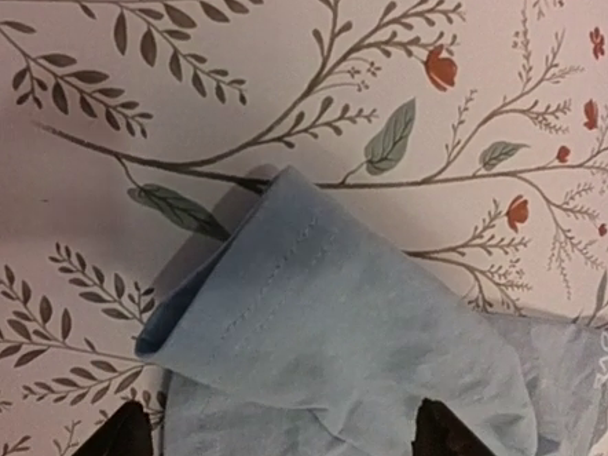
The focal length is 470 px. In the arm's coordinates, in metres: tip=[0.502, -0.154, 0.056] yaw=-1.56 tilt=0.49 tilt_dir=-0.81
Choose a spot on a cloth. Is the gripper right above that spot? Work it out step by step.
Cloth: pixel (308, 339)
Where the gripper would land: (240, 360)
Offset right in the picture: about 0.021 m
Offset up in the picture: about 0.003 m
Picture right, in the arm's axes = (cos(yaw), sin(yaw)) = (cos(-1.56), sin(-1.56)) = (0.011, -1.000)
Picture up, in the arm's axes = (-sin(yaw), cos(yaw)) = (1.000, 0.011)
Move = offset right * picture right + offset up * picture up = 0.021 * (0.011, -1.000) + 0.003 * (1.000, 0.011) = (0.003, -0.021) m
New position = tip + move = (0.502, -0.154) + (0.003, -0.021) = (0.505, -0.175) m
Length of the move = sqrt(0.003^2 + (-0.021)^2) = 0.021 m
Lined up (within 0.02 m)? 0.021 >= 0.02, so no
